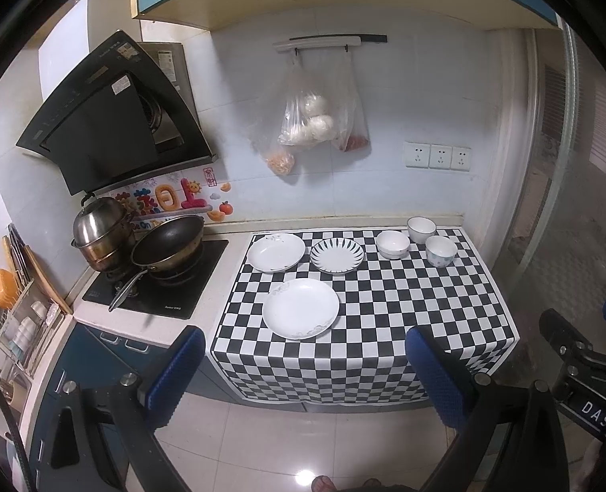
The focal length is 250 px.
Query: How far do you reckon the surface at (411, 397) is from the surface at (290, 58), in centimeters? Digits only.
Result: 115.8
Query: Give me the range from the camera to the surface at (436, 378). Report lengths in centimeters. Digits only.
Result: 7.9
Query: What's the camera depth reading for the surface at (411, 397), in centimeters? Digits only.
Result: 65.3
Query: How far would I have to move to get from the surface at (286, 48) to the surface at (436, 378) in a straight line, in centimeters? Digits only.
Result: 79.9
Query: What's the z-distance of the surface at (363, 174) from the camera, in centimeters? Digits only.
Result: 82.2
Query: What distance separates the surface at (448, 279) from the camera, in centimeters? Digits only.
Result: 66.8
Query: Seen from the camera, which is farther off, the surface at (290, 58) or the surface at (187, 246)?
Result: surface at (187, 246)
